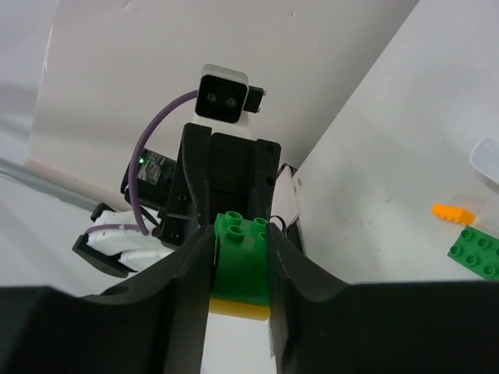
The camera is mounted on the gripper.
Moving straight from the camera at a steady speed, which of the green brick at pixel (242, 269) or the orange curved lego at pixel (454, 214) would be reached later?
the orange curved lego
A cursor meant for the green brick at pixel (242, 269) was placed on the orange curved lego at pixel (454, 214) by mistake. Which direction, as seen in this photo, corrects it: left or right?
left
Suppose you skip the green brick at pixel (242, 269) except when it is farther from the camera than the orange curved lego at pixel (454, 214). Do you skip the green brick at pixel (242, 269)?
yes
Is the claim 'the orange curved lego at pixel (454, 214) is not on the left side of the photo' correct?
yes
